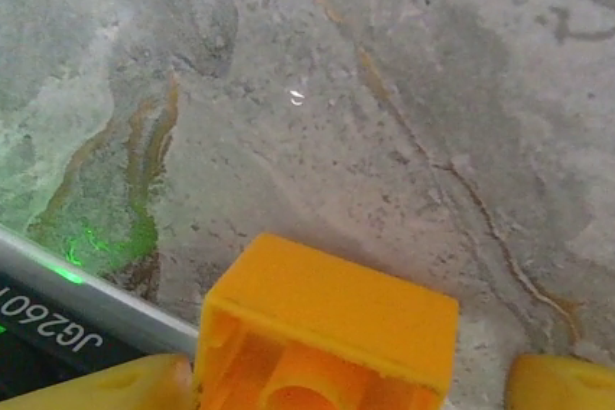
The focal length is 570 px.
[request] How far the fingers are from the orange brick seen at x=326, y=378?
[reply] 0.7 inches
